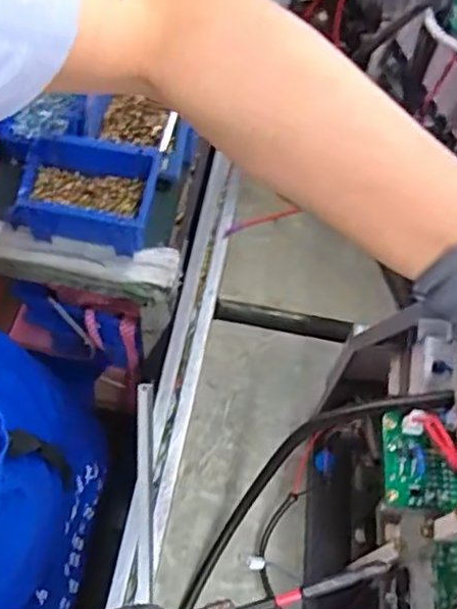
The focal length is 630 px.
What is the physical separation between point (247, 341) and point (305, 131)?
1.383 ft

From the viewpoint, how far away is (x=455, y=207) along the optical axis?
29.0 cm

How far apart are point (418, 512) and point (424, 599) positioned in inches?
3.47

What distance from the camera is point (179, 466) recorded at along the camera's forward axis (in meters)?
0.634

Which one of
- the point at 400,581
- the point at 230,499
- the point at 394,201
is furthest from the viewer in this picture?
the point at 230,499

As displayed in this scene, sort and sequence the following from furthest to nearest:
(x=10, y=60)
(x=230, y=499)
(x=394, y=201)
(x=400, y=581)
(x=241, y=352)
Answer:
1. (x=241, y=352)
2. (x=230, y=499)
3. (x=400, y=581)
4. (x=394, y=201)
5. (x=10, y=60)

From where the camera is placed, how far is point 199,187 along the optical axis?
818 millimetres

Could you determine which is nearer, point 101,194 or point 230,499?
point 230,499

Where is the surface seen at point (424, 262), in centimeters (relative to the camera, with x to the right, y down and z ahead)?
(9.0, -1.8, 30.4)

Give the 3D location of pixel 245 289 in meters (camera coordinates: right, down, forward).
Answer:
(0.018, -0.015, 0.747)

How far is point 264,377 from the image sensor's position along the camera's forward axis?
27.44 inches

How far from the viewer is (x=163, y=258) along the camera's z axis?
28.73 inches

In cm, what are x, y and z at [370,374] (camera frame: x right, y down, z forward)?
(12.7, 6.5, 57.6)

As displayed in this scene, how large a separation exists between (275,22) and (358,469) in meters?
0.436

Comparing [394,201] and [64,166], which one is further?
[64,166]

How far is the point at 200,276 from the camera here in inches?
30.18

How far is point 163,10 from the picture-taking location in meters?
0.306

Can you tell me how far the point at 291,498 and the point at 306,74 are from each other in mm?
409

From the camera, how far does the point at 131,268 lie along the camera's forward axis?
2.357ft

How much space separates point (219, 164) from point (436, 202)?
1.844 feet

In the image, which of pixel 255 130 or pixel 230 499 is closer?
pixel 255 130

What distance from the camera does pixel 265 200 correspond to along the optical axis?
2.666 feet

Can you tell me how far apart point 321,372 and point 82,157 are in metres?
0.361
